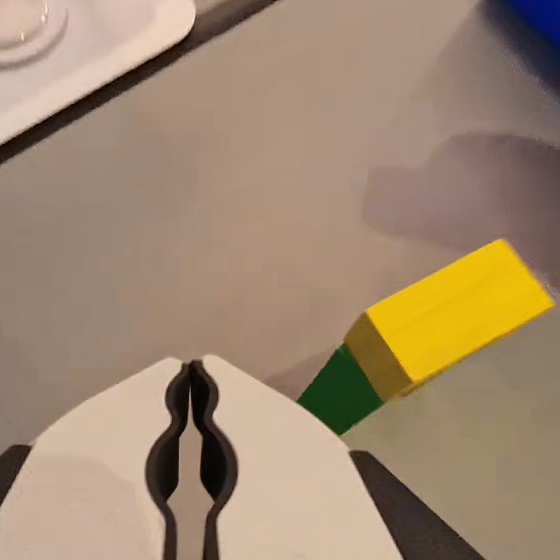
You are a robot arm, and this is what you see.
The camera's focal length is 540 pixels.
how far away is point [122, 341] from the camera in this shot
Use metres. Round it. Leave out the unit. 0.30
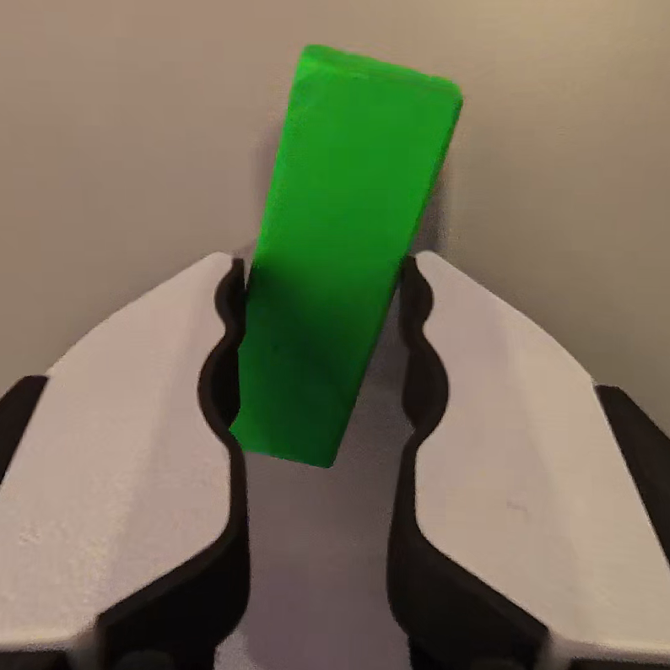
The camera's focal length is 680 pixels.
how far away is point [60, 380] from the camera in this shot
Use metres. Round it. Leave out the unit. 0.09
